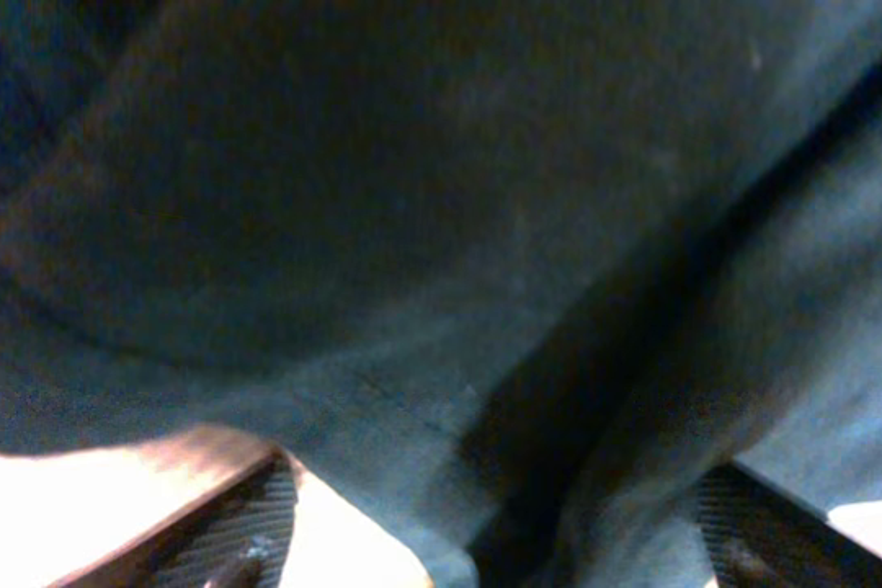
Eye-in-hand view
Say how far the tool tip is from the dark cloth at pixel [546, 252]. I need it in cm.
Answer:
4.3 cm from the fingertips.
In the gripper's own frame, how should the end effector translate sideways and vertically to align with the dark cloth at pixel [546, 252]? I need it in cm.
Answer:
Shift 0.8 cm to the right and 4.2 cm up.
